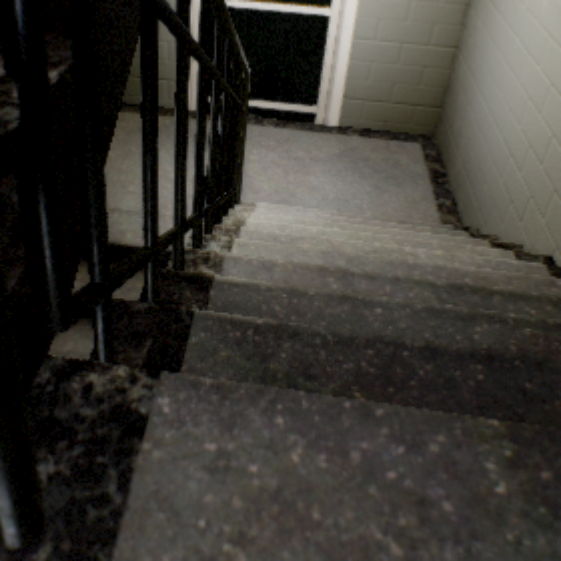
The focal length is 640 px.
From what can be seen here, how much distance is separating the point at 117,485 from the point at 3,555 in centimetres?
13

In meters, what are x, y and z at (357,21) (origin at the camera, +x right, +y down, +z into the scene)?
(0.57, -1.95, 4.59)

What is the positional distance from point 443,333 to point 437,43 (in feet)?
12.4

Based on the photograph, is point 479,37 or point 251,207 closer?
point 251,207

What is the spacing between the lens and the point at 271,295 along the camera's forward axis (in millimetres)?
1527

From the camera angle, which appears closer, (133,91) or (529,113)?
(529,113)

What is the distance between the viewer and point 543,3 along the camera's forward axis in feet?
10.3

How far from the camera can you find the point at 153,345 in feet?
3.74

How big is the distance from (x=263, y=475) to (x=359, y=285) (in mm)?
1115

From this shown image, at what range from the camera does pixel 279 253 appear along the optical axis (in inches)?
86.6

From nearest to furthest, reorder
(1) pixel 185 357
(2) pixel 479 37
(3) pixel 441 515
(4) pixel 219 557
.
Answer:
(4) pixel 219 557 → (3) pixel 441 515 → (1) pixel 185 357 → (2) pixel 479 37

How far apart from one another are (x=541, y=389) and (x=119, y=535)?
0.76 m

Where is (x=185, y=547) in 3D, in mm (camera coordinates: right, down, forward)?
(-103, 265, 717)

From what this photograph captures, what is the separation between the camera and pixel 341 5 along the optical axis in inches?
182

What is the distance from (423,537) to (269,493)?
6.6 inches

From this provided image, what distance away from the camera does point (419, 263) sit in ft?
7.36

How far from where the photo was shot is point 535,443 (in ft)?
2.85

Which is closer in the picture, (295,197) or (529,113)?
(529,113)

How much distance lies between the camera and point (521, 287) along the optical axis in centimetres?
221

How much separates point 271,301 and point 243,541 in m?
0.81

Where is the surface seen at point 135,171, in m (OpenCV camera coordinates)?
(-1.03, -0.78, 4.37)

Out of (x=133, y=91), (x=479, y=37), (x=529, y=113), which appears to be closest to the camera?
(x=529, y=113)

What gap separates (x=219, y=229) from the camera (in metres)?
2.55
